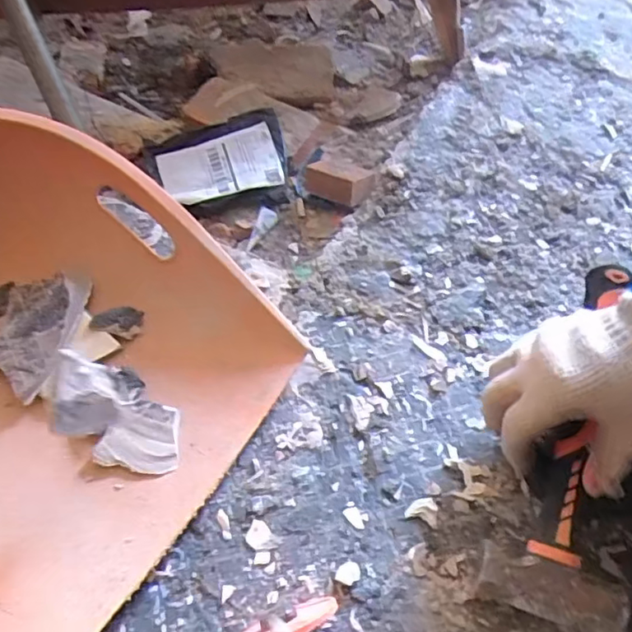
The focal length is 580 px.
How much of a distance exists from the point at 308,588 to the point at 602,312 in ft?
1.009

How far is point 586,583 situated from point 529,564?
39mm

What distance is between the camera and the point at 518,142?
0.716m

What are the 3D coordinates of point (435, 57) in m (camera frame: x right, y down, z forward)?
(0.199, -0.431, 0.973)

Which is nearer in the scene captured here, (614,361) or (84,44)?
(614,361)

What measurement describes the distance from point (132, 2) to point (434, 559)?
0.771 metres

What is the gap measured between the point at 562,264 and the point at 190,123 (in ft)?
1.635

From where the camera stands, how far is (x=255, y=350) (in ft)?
1.758

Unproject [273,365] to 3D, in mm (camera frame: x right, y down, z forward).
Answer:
(-38, 45, 528)

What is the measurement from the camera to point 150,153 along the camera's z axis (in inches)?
29.97

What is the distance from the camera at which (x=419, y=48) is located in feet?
3.298

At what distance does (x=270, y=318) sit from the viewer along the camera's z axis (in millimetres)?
527

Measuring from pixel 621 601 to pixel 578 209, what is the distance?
0.416m

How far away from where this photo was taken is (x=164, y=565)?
454mm

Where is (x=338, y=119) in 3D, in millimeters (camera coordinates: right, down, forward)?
(32, -282, 840)

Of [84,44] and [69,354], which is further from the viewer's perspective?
[84,44]

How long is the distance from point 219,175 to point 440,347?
0.369m

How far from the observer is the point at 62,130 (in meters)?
0.524

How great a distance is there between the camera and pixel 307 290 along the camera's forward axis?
59.5 cm

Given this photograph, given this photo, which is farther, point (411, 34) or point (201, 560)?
point (411, 34)

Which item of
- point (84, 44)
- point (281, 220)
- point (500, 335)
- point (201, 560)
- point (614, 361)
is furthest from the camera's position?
point (84, 44)

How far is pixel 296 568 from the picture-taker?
0.453 meters

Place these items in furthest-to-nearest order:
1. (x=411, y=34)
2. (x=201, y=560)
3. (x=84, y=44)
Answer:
1. (x=411, y=34)
2. (x=84, y=44)
3. (x=201, y=560)
